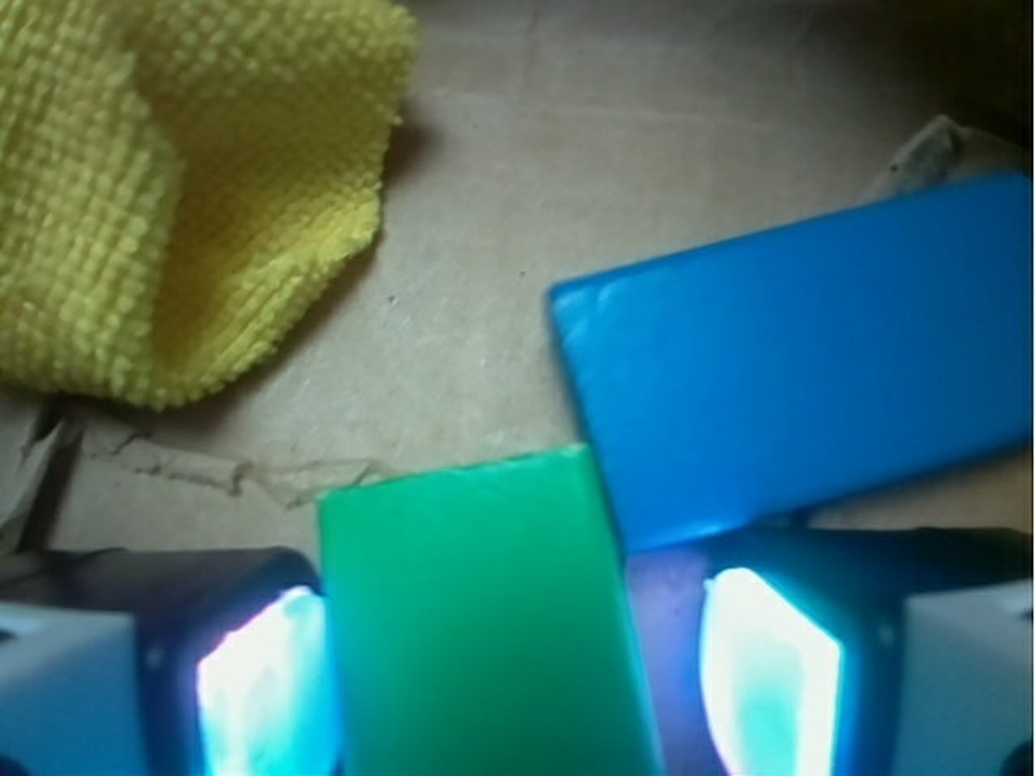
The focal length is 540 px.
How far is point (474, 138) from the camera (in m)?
0.082
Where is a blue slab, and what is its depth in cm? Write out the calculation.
Position in the image: (767, 424)
Endpoints: (785, 226), (853, 492)
Size in pixels = √((853 - 785)² + (492 - 226)²) = 275 px
Real size ≈ 3.1 cm
Distance from the camera = focal length × real size / size in pixels = 540 × 3.1 / 275 = 6.1 cm
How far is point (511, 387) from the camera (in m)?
0.073
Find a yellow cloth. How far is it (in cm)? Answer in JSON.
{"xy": [191, 144], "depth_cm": 5.7}
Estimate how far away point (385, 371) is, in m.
0.073
